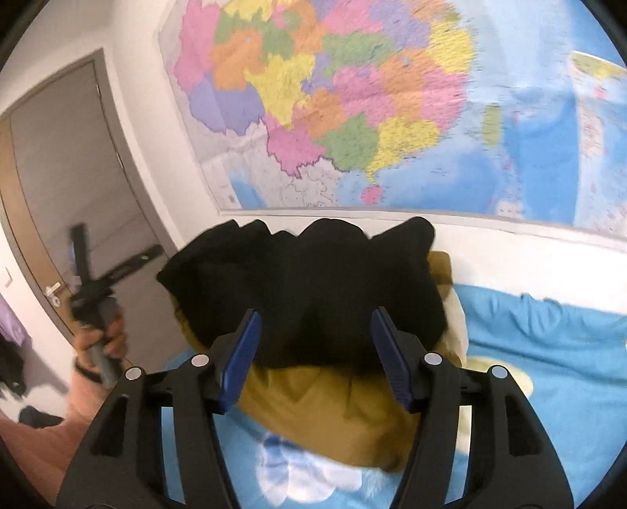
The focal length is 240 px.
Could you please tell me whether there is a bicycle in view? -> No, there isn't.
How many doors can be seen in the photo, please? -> There is one door.
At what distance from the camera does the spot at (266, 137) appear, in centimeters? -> Approx. 38.5 centimeters.
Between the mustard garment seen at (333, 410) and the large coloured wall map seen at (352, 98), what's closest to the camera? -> The mustard garment.
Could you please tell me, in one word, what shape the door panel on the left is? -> Rectangular
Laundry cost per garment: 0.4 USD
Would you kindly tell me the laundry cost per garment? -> 0.4 USD
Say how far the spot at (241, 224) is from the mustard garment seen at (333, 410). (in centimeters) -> Approx. 55.3 centimeters.
